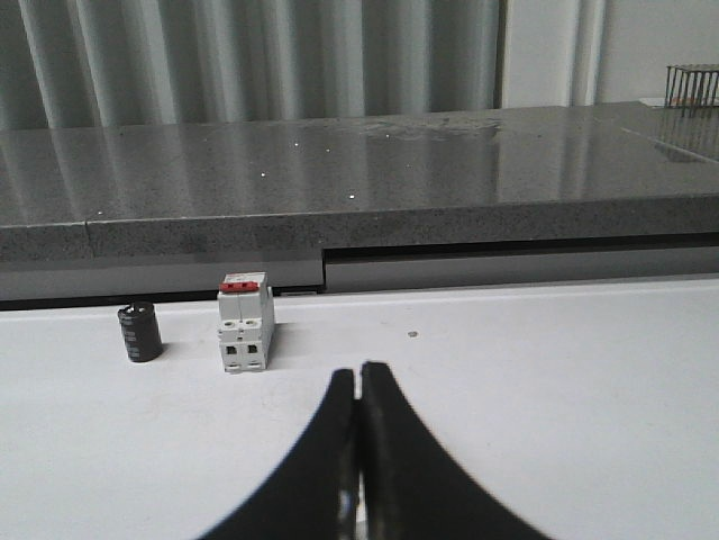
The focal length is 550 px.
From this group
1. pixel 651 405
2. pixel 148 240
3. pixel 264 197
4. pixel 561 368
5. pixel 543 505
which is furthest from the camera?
pixel 264 197

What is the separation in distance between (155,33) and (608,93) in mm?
872

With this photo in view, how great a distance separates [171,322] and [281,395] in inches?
7.07

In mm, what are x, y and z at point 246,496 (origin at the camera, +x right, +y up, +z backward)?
(-68, -149, -347)

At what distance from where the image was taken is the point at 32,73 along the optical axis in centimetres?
106.5

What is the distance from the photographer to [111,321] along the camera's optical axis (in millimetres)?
568

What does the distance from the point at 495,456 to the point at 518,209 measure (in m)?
0.258

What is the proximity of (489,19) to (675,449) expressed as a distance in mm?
877

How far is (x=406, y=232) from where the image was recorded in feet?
1.809

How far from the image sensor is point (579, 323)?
51.7 cm

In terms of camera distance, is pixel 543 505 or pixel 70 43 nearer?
pixel 543 505

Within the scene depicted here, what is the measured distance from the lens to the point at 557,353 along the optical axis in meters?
0.474

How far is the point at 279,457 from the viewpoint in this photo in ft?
1.238

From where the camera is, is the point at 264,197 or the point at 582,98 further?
the point at 582,98

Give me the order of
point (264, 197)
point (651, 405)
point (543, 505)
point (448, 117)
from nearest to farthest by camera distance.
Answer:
point (543, 505) → point (651, 405) → point (264, 197) → point (448, 117)

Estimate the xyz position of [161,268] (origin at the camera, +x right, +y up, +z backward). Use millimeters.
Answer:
(-201, -12, -575)

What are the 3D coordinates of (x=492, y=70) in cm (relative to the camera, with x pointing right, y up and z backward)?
(26.5, 36.1, -107.8)

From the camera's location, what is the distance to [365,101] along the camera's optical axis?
1073 mm

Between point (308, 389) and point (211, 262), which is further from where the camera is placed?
point (211, 262)

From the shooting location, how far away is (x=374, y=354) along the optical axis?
1.591ft

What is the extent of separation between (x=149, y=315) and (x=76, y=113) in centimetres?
78.5

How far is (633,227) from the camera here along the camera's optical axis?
21.73 inches

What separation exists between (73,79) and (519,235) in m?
0.932
